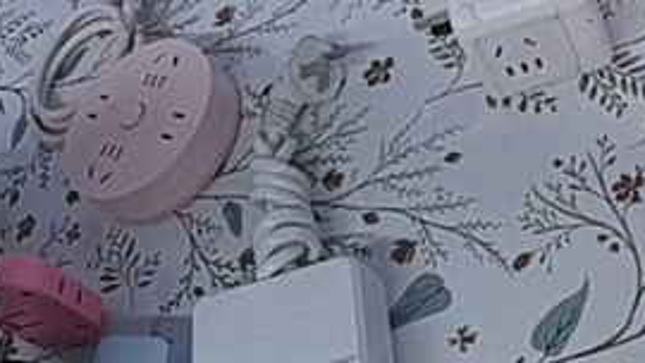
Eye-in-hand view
Operator: What depth does the camera see the pink round socket block at x=156, y=122 at? In millimetres, please. Roughly is fine.
Robot: 412
Operator: Width of the pink round socket block at x=156, y=122 greater than 70 millimeters?
Robot: Yes
Operator: Need depth of the white adapter at x=524, y=10 from the camera. In millimetres, please. Roughly is fine.
Robot: 306
Operator: Can you estimate how far the white adapter at x=524, y=10 is from the pink round socket block at x=156, y=122? In millimetres, please. Roughly is fine.
Robot: 200
